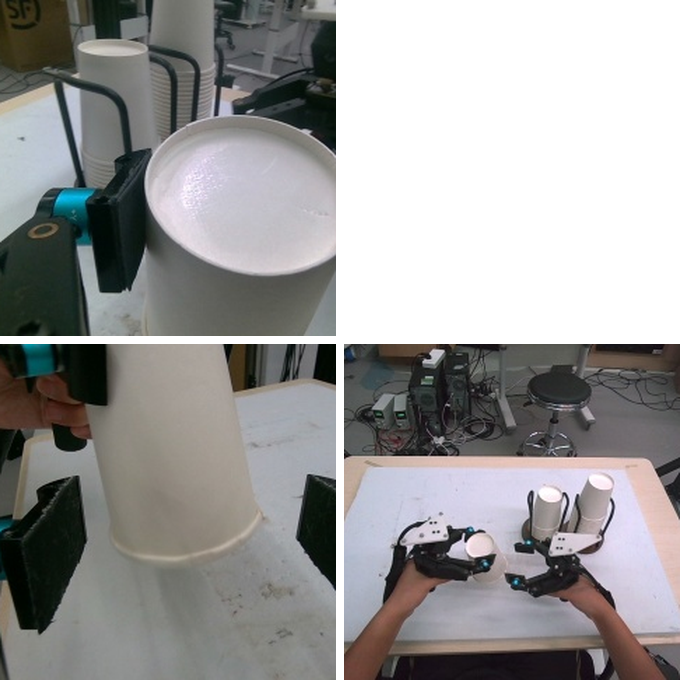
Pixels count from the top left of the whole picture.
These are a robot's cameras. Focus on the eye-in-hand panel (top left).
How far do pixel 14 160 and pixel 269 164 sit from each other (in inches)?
13.84

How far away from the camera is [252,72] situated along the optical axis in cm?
258.6

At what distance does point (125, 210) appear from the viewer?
7.9 cm

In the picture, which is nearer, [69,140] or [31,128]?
[69,140]

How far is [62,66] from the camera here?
99.05 inches

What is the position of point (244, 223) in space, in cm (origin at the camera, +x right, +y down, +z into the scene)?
(1.9, 1.4, 7.5)

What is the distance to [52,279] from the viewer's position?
0.188ft

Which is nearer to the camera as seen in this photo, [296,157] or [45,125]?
[296,157]

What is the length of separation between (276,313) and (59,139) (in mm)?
385

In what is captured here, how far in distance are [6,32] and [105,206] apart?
266.4cm

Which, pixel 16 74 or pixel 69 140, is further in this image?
pixel 16 74

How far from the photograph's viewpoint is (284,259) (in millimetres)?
68

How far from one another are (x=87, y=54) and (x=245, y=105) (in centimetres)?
12.4

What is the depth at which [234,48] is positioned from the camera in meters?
3.244

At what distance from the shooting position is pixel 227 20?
3862 millimetres

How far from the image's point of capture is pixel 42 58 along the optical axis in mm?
2494

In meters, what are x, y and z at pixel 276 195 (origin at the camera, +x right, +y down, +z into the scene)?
(0.029, 0.007, 0.079)

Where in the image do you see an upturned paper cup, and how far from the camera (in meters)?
[244, 231], 0.074 meters
